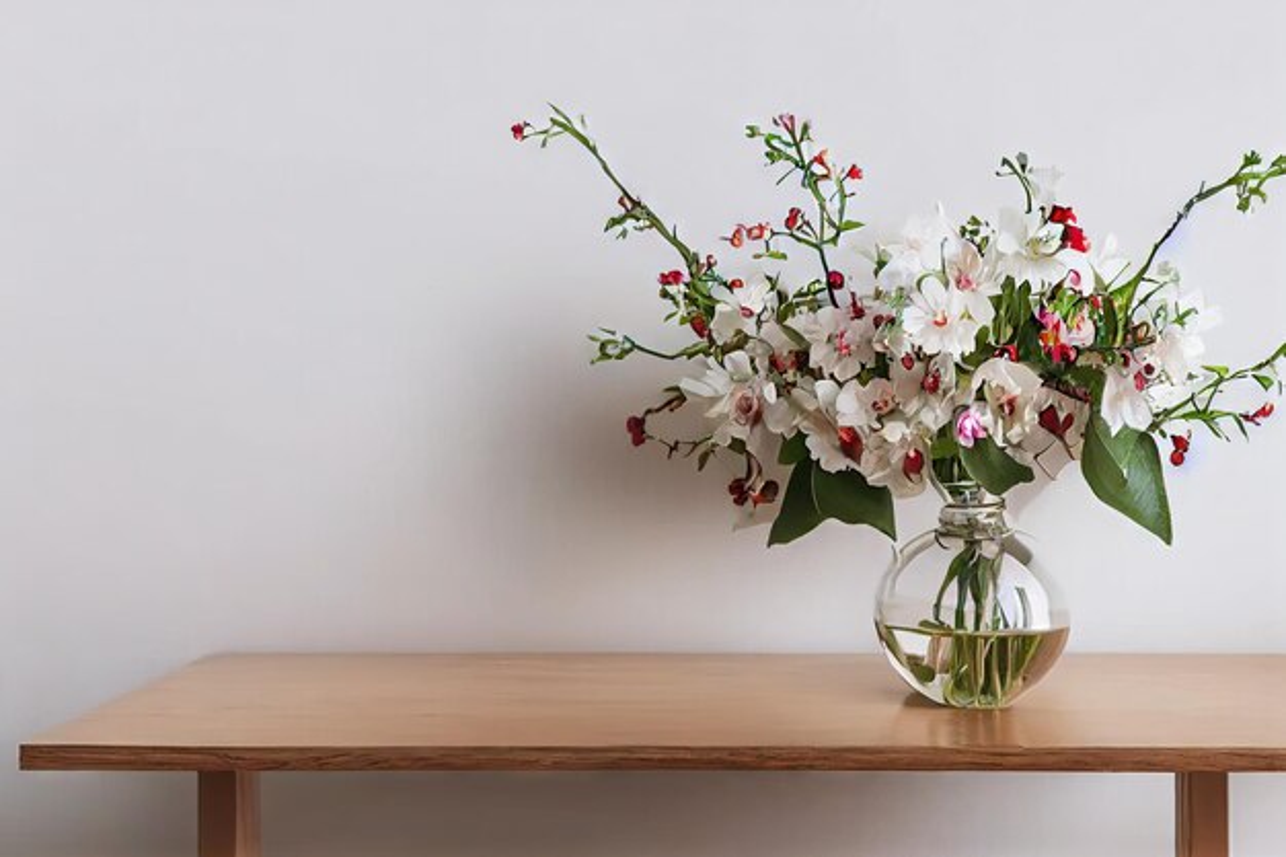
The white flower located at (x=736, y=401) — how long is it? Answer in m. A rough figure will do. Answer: Approx. 0.1 m
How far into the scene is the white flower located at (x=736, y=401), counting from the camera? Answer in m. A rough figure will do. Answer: Approx. 1.9 m
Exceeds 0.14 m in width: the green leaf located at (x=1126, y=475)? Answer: Nope
